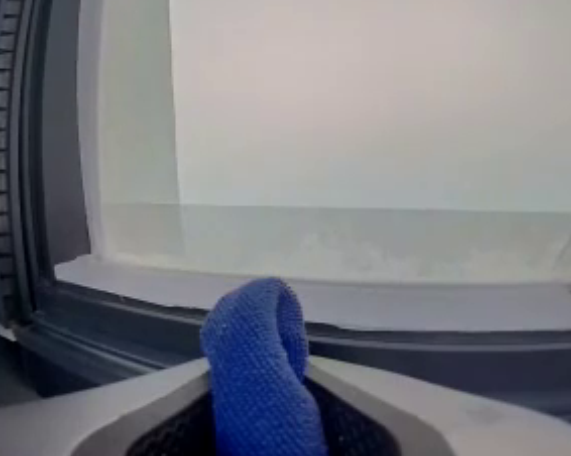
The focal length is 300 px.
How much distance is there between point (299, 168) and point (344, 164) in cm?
2.5

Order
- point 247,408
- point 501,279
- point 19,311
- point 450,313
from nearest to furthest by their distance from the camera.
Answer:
point 247,408 < point 450,313 < point 501,279 < point 19,311

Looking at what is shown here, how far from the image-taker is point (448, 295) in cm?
14.0

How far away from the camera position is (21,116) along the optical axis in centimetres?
16.4

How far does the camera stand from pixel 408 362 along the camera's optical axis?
10.5cm

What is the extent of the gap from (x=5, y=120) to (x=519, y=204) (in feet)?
1.06

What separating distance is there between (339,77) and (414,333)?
134 mm

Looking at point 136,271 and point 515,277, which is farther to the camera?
point 136,271

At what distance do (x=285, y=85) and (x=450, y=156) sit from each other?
100 millimetres

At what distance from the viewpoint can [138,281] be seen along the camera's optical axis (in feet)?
0.60

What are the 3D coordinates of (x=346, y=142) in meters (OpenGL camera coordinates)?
(0.033, 0.047, -0.161)

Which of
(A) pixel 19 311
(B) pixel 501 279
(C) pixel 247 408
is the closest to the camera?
(C) pixel 247 408

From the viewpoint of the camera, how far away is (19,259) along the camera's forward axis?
170mm

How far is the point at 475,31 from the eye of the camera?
0.13 m

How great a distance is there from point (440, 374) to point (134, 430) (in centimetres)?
10.1

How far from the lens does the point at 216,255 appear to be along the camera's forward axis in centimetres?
19.5

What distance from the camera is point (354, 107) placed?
15.7 centimetres

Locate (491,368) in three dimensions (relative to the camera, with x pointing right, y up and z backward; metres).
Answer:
(0.075, -0.052, -0.095)

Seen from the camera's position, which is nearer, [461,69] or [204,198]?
[461,69]

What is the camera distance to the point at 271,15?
163 mm

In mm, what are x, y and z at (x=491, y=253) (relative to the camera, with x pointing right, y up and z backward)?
(108, -14, -144)

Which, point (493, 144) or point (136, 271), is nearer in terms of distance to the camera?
point (493, 144)

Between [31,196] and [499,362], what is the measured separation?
11.03 inches
